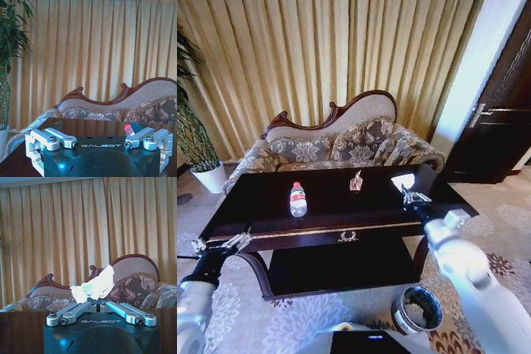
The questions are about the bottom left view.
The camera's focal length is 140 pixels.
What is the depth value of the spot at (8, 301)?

About 246.7 centimeters

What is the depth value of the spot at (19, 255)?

About 245.6 centimeters

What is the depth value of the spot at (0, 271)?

About 247.4 centimeters

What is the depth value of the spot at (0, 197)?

About 245.9 centimeters

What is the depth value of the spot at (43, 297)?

About 165.1 centimeters

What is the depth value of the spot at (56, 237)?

About 239.1 centimeters

